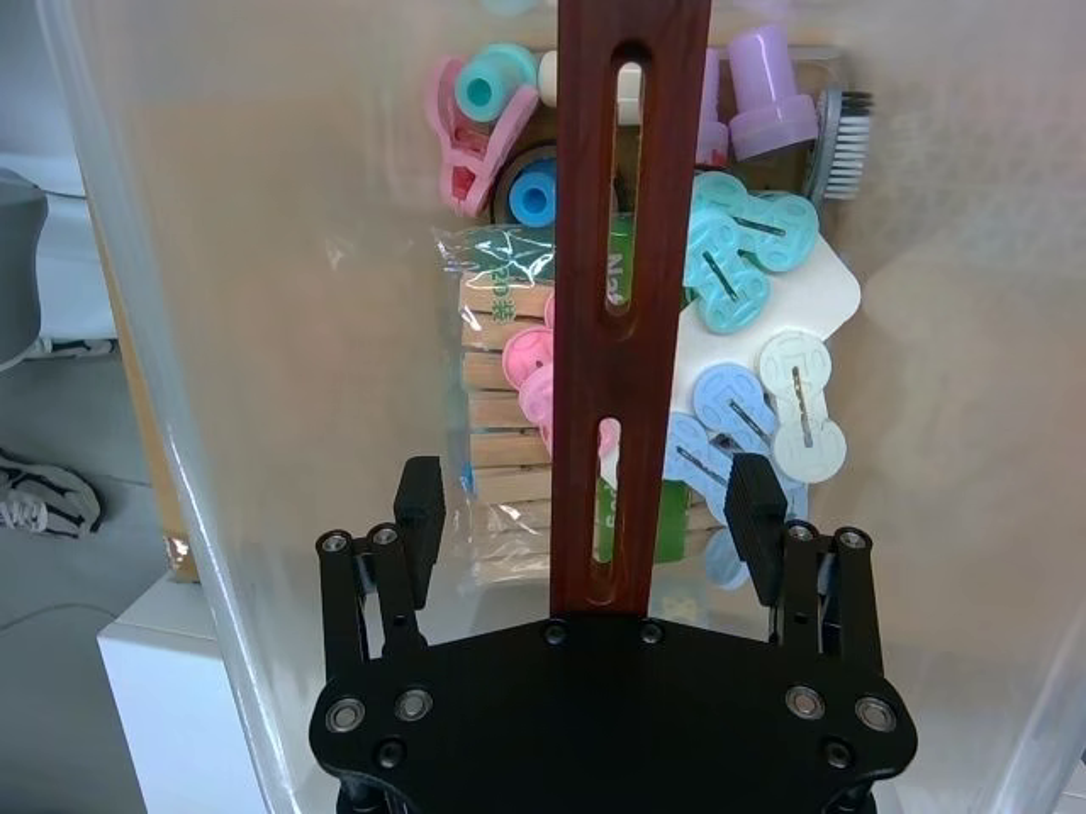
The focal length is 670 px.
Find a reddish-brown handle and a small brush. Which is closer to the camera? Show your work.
Reddish-brown handle: pixel (613, 356), depth ≈ 11.1 cm
Small brush: pixel (839, 156), depth ≈ 23.2 cm
Comparison: 11.1 < 23.2
Closer to the camera: reddish-brown handle
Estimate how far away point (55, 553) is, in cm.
103.2
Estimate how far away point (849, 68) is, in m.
0.230
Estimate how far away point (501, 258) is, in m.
0.250
